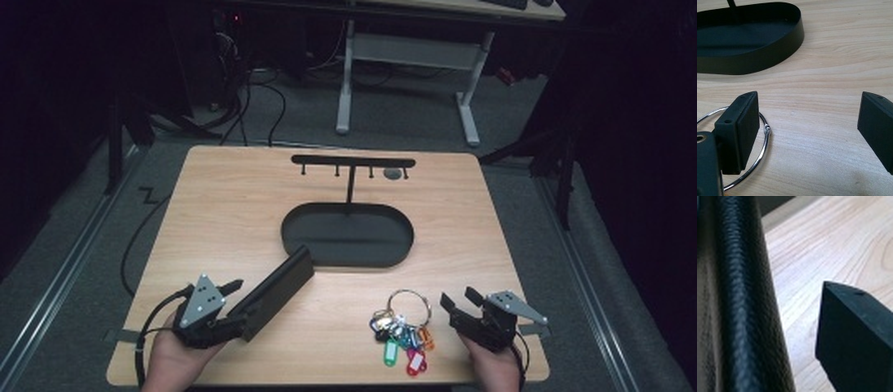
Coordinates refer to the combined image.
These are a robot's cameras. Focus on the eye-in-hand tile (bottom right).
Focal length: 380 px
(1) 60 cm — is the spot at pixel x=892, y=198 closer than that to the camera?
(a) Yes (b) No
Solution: a
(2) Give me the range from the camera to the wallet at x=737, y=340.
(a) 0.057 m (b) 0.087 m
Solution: b
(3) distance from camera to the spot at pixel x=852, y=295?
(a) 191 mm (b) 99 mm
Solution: b
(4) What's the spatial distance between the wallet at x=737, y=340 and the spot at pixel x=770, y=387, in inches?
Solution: 0.6 in
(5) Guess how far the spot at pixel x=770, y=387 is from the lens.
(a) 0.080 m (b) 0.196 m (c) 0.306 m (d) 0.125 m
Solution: a
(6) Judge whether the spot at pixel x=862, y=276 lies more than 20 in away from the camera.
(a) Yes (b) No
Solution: b
